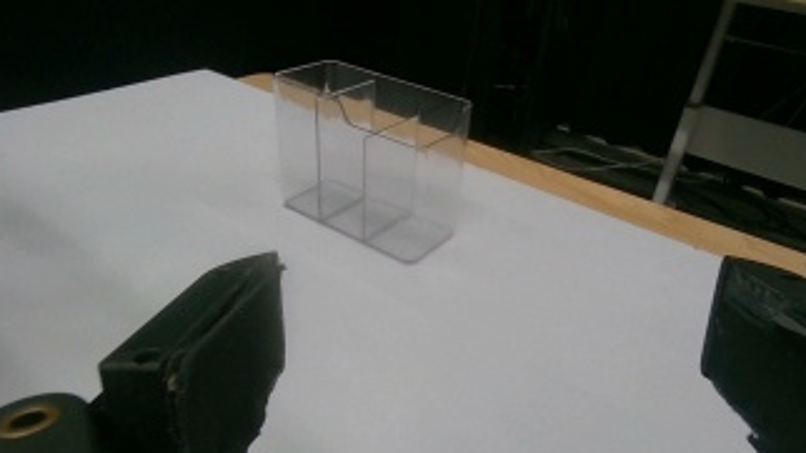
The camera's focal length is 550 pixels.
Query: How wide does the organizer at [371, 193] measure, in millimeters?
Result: 134 mm
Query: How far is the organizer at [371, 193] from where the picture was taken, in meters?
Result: 0.360 m
